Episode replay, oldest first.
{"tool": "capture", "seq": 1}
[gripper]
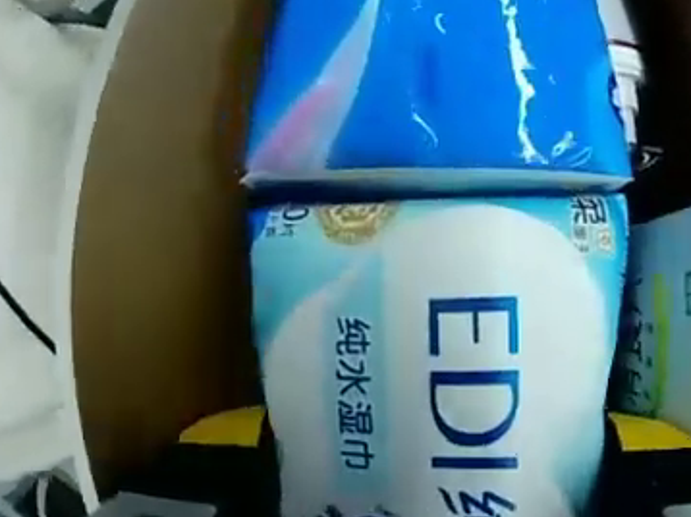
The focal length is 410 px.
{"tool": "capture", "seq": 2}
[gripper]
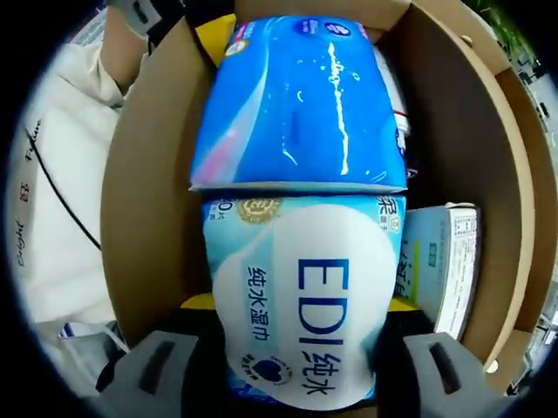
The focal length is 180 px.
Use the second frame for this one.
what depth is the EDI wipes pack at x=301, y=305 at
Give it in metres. 0.062
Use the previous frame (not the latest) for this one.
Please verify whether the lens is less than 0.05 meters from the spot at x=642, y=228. no
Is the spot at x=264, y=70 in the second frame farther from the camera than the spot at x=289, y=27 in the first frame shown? no
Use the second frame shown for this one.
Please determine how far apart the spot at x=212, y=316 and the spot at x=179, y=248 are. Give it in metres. 0.043
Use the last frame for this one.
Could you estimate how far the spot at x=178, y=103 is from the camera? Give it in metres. 0.078
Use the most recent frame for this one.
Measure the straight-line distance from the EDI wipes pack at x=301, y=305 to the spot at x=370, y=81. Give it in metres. 0.108
